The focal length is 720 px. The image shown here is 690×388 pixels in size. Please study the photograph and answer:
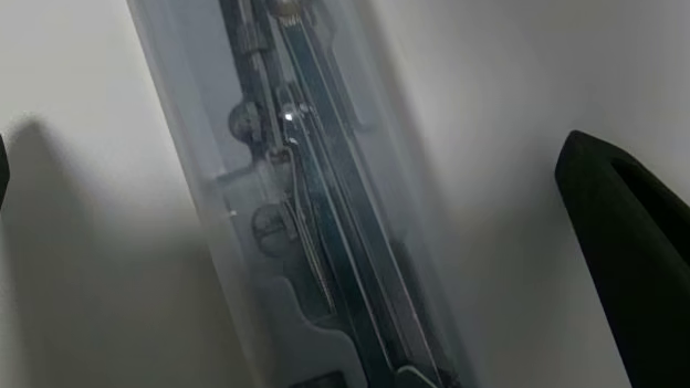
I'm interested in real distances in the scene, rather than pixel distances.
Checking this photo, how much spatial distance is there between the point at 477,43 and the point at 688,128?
1.95 inches

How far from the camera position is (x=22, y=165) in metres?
0.140

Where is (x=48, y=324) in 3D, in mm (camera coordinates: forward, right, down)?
(137, -60, 26)

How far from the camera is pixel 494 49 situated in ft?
0.538

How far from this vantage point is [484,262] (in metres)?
0.155

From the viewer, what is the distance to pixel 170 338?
142mm

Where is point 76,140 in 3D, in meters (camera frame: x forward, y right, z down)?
(0.143, -0.056, -0.011)

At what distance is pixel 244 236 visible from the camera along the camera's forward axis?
14.0cm

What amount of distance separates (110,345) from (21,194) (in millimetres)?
36

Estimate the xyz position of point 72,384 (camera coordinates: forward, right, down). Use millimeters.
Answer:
(137, -54, 38)

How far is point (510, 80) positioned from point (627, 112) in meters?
0.026

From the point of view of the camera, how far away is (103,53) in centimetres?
14.7

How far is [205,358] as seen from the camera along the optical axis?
143 millimetres

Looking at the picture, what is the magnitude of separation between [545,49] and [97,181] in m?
0.101

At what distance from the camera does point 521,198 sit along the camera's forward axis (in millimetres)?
160

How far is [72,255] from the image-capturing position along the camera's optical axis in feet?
0.460
